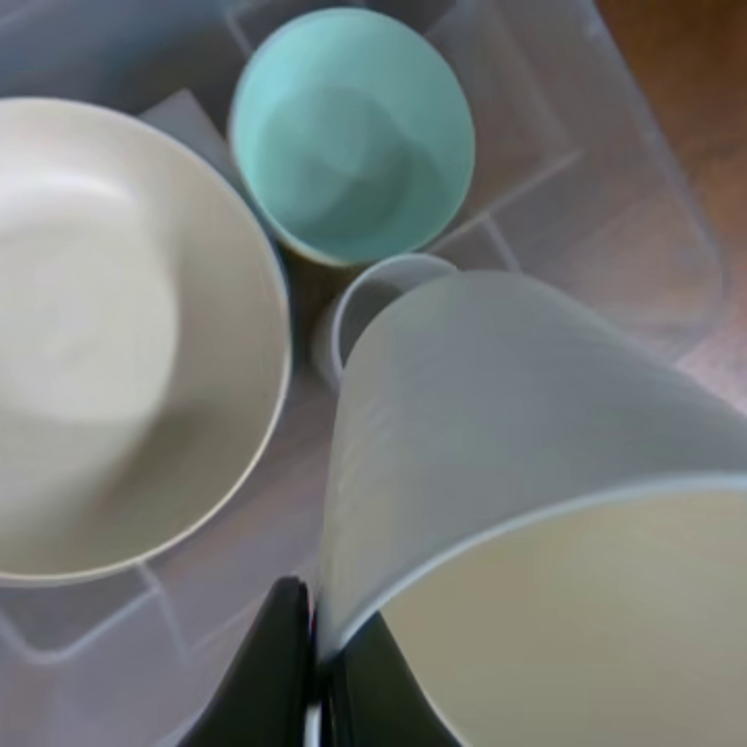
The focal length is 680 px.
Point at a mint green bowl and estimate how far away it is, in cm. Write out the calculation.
Pixel: (353, 137)
Endpoints: (242, 172), (464, 97)
Size in pixels = √((464 − 242)² + (172 − 97)²) = 234 px
True size ≈ 11.5 cm
Depth = focal length × true size ÷ size in pixels = 680 × 11.5 ÷ 234 = 33.4 cm
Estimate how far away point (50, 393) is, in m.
0.32
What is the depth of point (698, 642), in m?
0.12
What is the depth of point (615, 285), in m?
0.43
